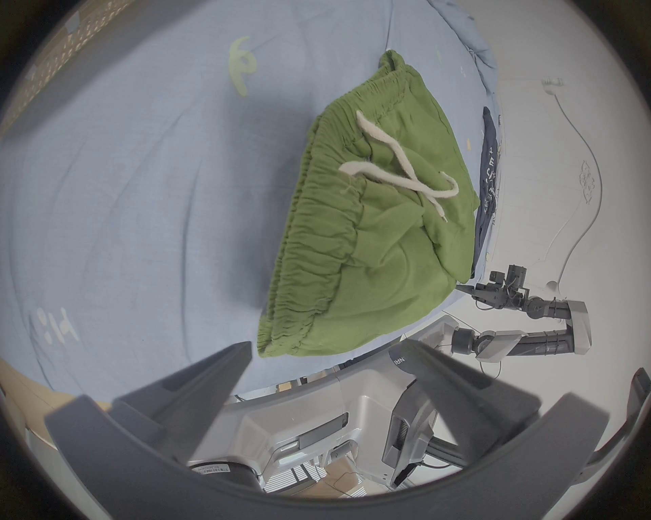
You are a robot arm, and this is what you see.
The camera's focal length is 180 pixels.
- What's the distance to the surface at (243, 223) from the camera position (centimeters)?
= 11.4
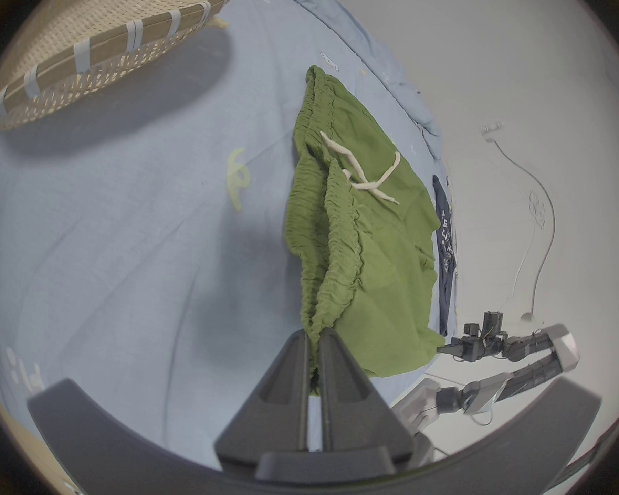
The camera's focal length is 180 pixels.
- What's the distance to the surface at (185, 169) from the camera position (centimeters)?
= 10.9
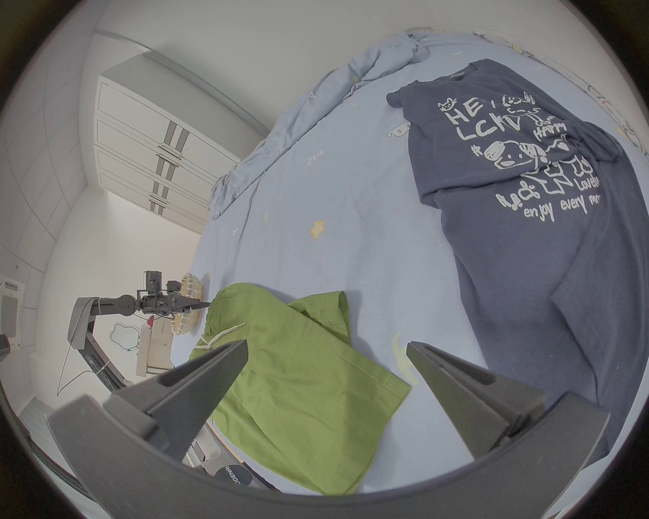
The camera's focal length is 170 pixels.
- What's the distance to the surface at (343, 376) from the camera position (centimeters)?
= 15.6
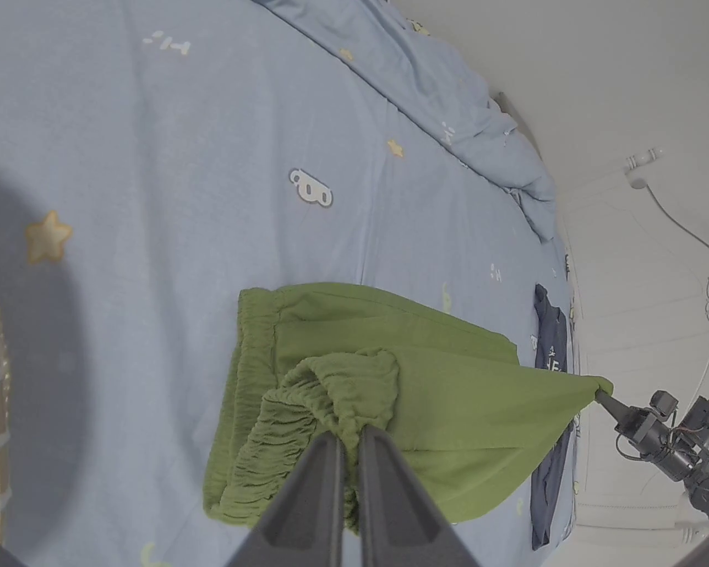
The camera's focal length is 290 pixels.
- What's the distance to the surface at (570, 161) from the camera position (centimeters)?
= 115.4
